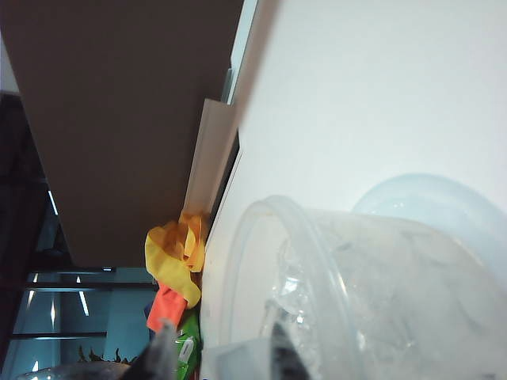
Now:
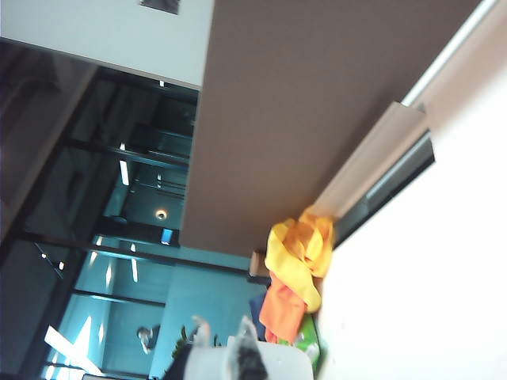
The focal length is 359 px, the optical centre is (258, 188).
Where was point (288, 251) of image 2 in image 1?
[167, 252]
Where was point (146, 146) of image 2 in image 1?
hidden
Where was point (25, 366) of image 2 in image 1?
out of view
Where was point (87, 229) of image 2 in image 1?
[19, 267]
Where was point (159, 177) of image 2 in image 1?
hidden
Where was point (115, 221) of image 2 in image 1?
[48, 254]
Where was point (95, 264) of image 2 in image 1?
[34, 304]
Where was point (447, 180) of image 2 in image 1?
[244, 164]
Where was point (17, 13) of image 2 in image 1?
out of view
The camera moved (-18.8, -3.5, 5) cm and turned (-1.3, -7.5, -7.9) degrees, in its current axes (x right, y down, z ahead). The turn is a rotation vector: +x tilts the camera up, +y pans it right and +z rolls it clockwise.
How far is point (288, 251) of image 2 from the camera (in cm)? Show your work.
In image 1: (167, 252)
Lens distortion: small
With the camera's turn undone = (167, 252) rotated by (1.3, 7.5, 7.9) degrees = (209, 233)
Shift in x = 209 - 288 = -79 px
Pixels from centre = 209 - 258 = -49 px
Depth = (focal length · move right - pixels from centre · move ahead) / shift = (359 · (-18.8) - (-49) · 5) / (-79) = (-6749.2 - (-245)) / (-79) = -6504.2 / (-79) = 82.3 cm
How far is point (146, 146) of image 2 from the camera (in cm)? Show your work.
In image 1: hidden, so can't triangulate
Depth ≈ 526.7 cm
